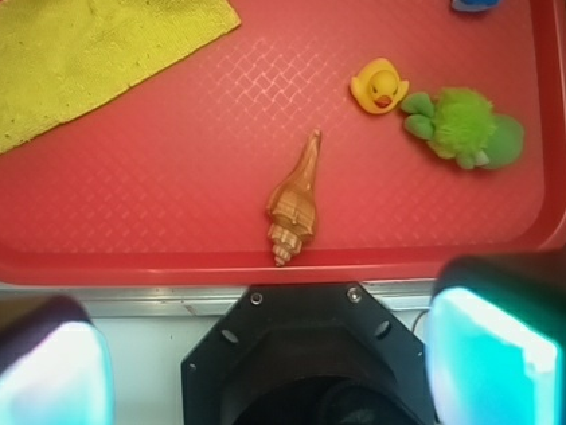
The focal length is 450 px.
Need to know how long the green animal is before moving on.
7.2 centimeters.
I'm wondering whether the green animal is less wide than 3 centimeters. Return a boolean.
False
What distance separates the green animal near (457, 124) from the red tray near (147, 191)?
19.3 centimeters.
